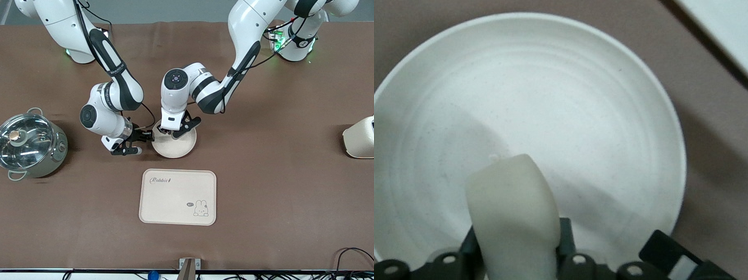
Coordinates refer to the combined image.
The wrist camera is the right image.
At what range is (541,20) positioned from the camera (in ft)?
0.549

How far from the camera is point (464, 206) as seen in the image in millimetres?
205

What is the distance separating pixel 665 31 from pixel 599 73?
0.183ft

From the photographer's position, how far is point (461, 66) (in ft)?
0.591

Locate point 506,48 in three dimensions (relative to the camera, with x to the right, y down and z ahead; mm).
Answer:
(-32, -53, 180)

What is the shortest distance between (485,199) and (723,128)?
175mm

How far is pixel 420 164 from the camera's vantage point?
0.192 m

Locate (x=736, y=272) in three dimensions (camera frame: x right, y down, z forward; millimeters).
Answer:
(135, 102, 255)

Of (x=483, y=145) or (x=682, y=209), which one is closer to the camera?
(x=483, y=145)

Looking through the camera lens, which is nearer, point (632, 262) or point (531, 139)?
point (632, 262)

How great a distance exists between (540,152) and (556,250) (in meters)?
0.082

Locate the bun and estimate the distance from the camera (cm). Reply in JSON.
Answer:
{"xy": [514, 235], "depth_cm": 13.0}

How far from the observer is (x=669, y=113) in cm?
18.6

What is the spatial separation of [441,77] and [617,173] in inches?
4.97

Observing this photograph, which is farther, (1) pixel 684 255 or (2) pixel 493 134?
(2) pixel 493 134

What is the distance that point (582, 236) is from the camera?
22.0cm

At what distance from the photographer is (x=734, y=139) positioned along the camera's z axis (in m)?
0.230

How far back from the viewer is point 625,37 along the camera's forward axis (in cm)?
20.2
